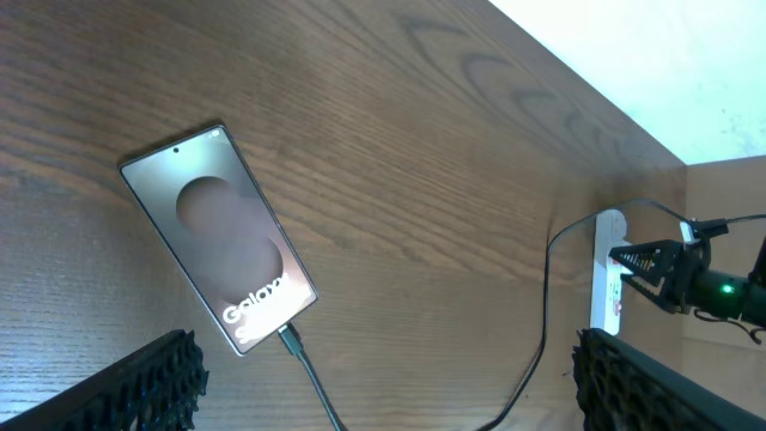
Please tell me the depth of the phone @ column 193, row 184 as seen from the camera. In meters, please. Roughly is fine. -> Estimated at 0.28 m.
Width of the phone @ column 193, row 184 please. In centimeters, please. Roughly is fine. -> I'd put it at 8 cm.
